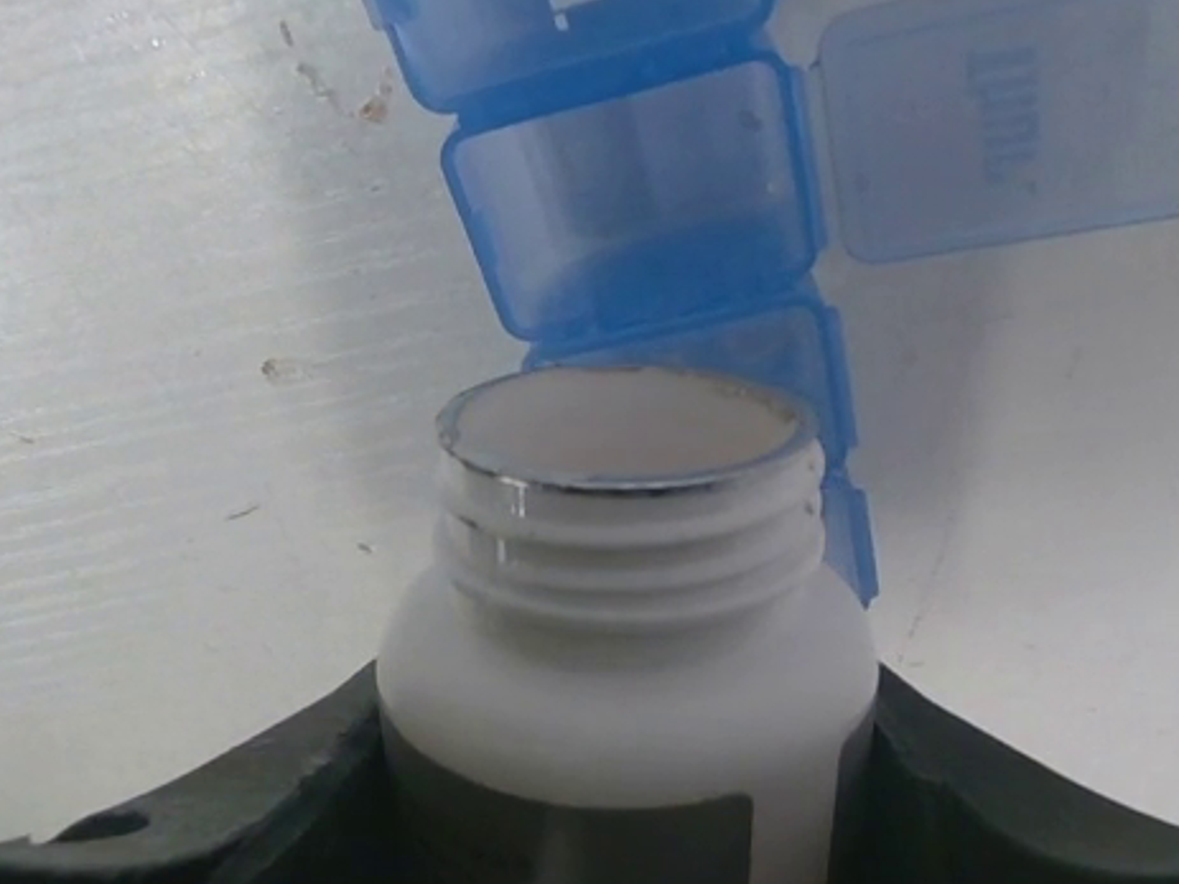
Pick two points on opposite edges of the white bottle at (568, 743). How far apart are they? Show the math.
True size ~ 4.6 cm
Edge pixels: (385, 743), (869, 743)
Size in pixels = 869 - 385 = 484 px
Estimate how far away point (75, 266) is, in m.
0.135
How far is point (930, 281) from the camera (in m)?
0.137
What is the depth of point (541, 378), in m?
0.100
